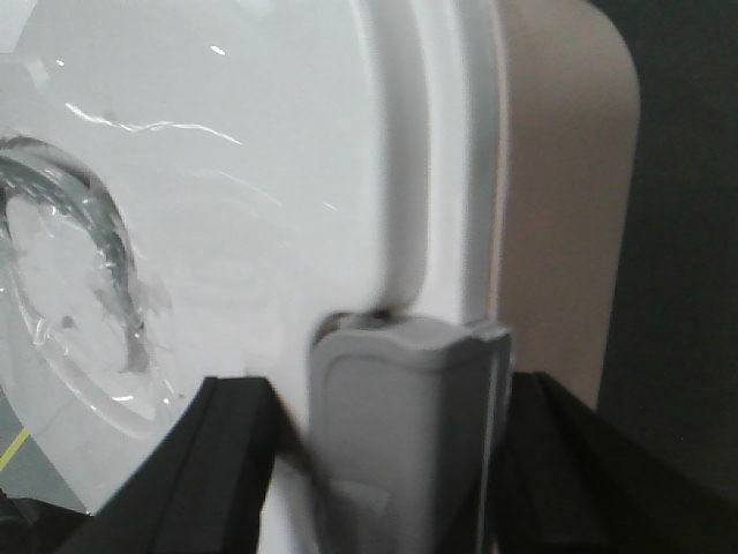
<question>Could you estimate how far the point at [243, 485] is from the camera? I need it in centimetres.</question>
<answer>Looks like 7.9 centimetres.</answer>
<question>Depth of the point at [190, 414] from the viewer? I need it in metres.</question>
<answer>It's 0.092 metres away.</answer>
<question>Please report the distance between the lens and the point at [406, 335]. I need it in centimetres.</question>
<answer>It's about 8.3 centimetres away.</answer>
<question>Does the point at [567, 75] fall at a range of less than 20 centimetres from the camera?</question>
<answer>yep</answer>
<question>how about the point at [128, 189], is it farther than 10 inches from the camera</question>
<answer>nope</answer>
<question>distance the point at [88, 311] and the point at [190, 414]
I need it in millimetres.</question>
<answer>It's about 89 millimetres.</answer>
